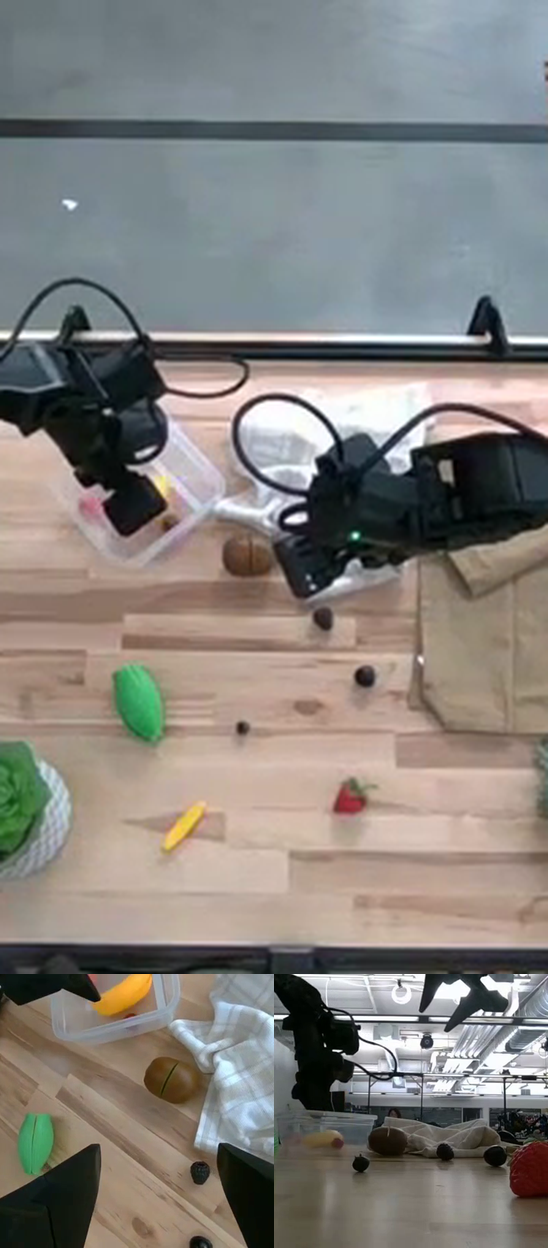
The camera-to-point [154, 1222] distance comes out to 307mm.
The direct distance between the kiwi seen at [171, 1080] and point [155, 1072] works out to 22mm.
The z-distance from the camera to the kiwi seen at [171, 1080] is 287mm.
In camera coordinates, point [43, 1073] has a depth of 402mm.
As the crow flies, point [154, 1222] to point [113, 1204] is 60mm.
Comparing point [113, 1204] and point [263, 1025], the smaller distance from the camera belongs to point [263, 1025].
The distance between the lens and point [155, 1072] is 294mm.
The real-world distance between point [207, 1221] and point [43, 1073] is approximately 324mm.
